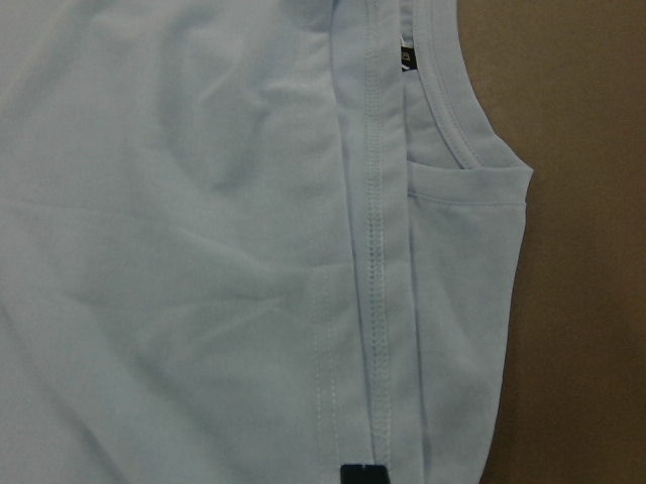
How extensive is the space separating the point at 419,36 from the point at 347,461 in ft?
0.73

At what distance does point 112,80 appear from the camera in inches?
10.93

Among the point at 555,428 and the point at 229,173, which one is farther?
the point at 229,173

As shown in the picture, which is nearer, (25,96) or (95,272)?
(95,272)

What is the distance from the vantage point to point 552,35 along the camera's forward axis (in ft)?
0.84

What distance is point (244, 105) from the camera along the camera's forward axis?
25.9 cm

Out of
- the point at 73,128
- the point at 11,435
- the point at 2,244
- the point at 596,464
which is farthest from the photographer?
the point at 73,128

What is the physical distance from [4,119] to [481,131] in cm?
27.1

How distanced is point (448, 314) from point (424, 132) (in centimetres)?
9.5

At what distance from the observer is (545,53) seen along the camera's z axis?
0.25 meters

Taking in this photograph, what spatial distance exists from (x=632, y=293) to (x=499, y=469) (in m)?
0.09

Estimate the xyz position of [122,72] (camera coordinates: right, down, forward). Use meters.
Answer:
(-0.121, -0.101, 0.279)

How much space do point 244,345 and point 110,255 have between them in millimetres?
85

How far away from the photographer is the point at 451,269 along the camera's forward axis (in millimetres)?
209

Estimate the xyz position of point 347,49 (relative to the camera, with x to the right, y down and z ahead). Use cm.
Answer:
(1.3, -10.9, 26.7)

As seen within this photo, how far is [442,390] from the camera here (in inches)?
7.47

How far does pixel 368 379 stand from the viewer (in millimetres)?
195

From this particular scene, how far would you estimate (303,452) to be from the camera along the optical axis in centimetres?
18.7

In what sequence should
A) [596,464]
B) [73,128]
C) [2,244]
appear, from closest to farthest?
1. [596,464]
2. [2,244]
3. [73,128]

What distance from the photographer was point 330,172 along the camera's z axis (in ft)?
0.77

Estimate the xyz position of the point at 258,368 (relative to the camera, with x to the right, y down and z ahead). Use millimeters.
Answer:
(-28, 55, 202)

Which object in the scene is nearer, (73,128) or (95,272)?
(95,272)

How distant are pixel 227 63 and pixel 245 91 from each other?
0.084 feet
